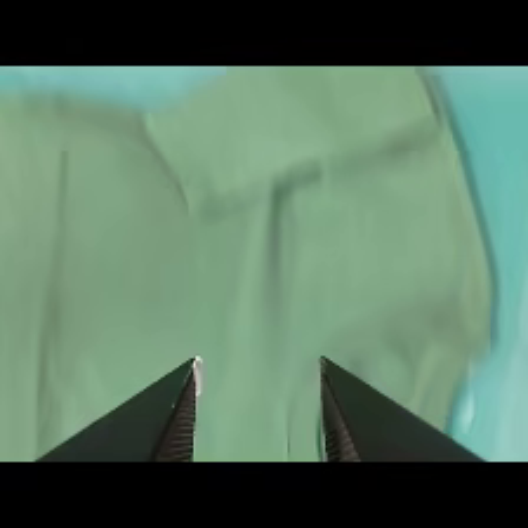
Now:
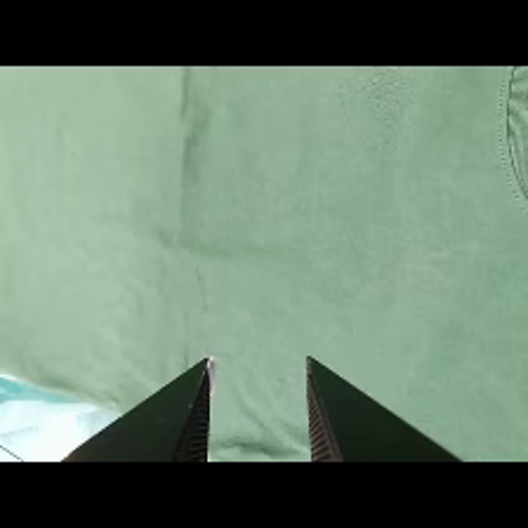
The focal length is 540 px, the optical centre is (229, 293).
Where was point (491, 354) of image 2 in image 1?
out of view
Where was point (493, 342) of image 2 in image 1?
out of view
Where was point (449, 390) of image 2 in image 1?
out of view
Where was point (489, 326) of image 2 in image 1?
out of view
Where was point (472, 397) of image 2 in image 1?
out of view
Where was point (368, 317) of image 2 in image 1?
out of view
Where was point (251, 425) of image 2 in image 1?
out of view
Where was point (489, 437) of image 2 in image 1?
out of view
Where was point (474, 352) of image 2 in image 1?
out of view
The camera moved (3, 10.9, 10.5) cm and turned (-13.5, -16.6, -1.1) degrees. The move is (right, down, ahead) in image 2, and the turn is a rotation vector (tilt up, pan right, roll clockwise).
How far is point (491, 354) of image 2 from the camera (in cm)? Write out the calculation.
In image 1: out of view, so can't triangulate
Depth by eye: about 25.9 cm
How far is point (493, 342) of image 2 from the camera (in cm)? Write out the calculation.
In image 1: out of view, so can't triangulate
Depth by eye: about 25.7 cm
